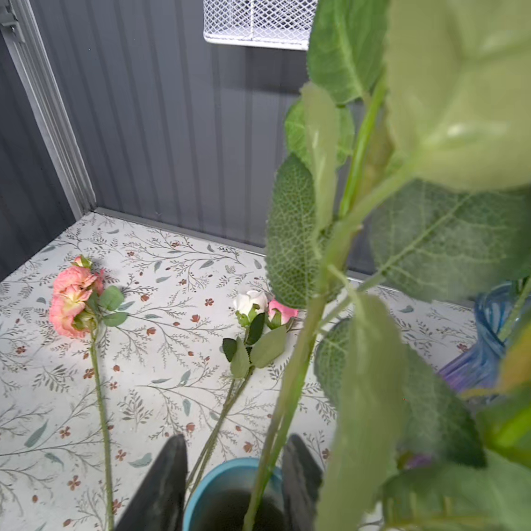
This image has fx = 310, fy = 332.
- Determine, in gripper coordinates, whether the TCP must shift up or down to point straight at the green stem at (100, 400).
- Down.
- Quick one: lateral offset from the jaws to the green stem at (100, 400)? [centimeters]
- 17.8cm left.
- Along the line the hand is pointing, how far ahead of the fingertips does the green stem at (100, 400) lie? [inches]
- 9.8in.
